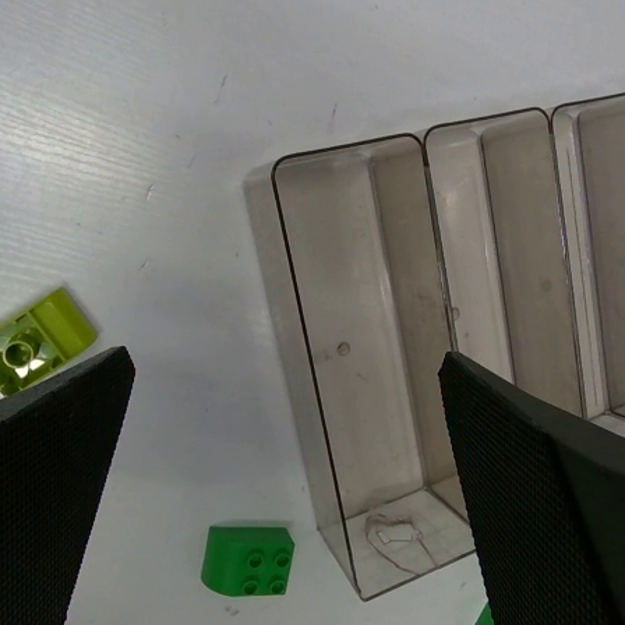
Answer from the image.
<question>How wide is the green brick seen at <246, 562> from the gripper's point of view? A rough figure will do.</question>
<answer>5 centimeters</answer>
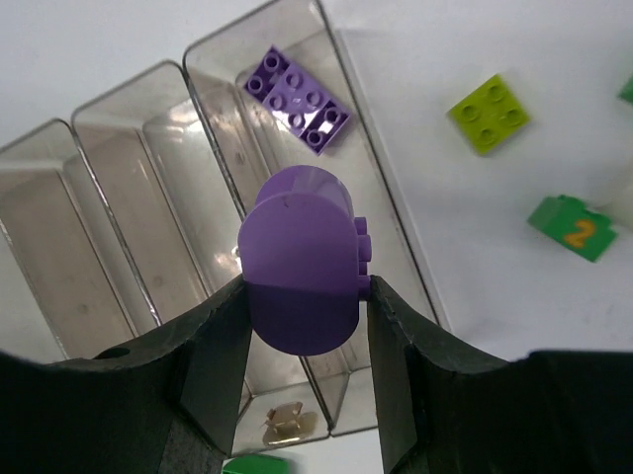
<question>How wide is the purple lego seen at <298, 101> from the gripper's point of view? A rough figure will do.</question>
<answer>3 centimeters</answer>
